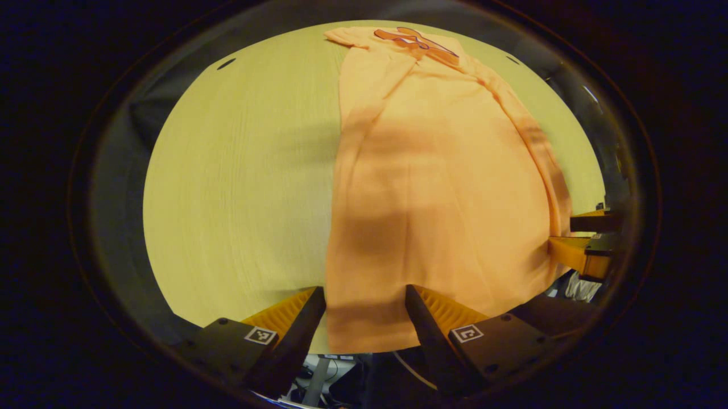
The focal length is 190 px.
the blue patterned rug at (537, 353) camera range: Not found.
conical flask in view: No.
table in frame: Yes.
